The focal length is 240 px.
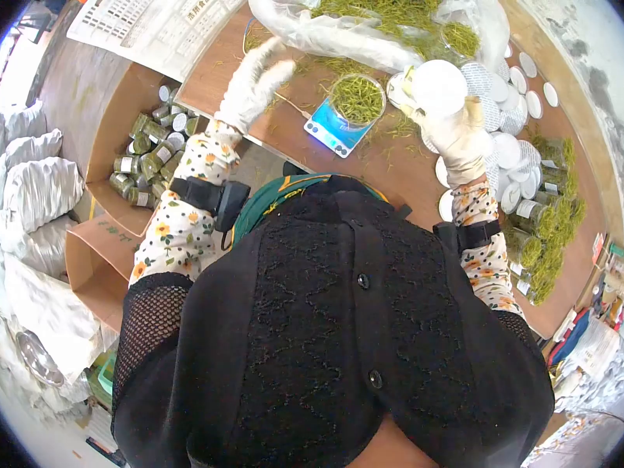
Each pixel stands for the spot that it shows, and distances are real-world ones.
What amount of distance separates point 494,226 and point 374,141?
286 millimetres

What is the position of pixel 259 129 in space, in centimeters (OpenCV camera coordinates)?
(-10.7, -21.0, 44.7)

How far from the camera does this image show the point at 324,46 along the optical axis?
1.209ft

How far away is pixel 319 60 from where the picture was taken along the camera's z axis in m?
0.407

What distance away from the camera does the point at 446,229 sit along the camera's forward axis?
1.040 ft

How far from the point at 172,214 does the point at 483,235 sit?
0.427 m

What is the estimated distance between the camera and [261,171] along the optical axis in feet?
4.085

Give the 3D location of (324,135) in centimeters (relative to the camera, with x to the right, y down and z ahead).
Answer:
(2.5, -19.3, 44.6)

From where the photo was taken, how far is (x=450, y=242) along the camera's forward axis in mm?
315

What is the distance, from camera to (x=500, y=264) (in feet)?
0.903

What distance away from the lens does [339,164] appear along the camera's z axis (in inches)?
18.38

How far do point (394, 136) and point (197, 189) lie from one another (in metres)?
0.391

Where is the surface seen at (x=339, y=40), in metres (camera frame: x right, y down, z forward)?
(0.050, -0.375, 0.352)

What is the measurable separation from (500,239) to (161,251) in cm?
46.3

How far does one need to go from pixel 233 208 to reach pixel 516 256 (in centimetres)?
61.2

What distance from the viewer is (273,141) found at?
0.456m

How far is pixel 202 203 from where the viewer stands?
0.936 ft
